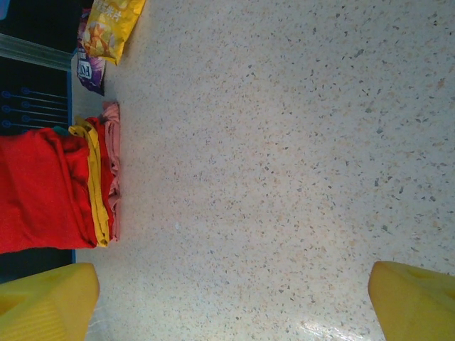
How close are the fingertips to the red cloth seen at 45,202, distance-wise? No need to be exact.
approximately 45cm

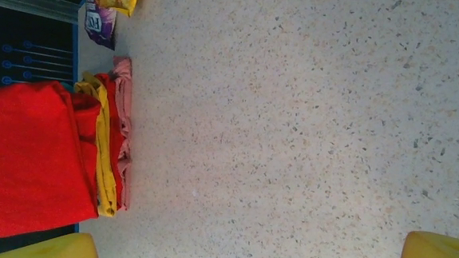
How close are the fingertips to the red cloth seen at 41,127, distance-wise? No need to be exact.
approximately 43cm

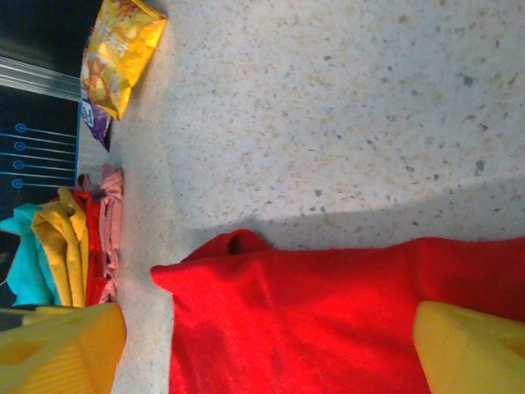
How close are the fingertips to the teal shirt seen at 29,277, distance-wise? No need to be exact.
approximately 38cm

